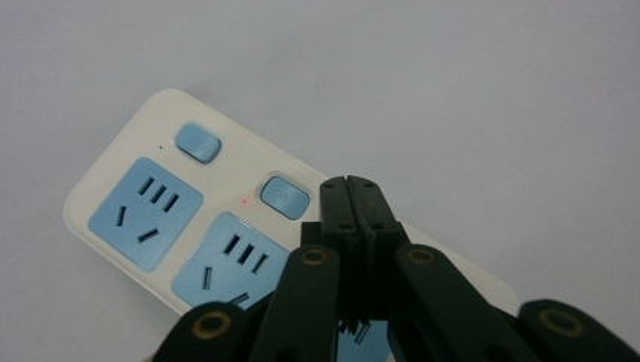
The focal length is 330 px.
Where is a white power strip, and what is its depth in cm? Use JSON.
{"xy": [189, 204], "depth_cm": 12.5}
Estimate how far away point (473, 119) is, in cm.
16.2
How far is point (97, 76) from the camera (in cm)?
17.8
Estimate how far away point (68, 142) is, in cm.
16.8
